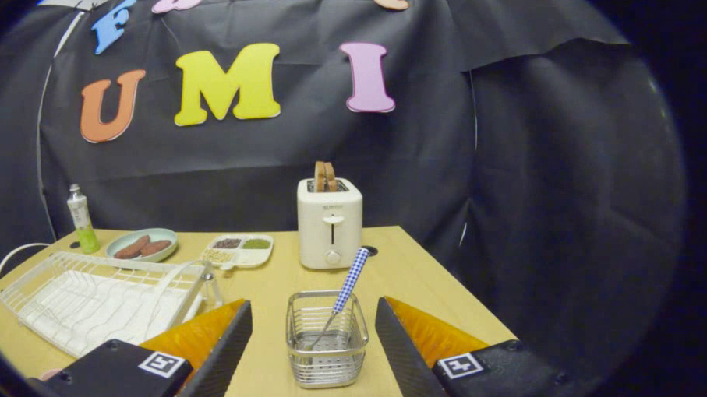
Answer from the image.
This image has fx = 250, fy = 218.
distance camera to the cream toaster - 447 mm.
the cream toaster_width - 119 mm.
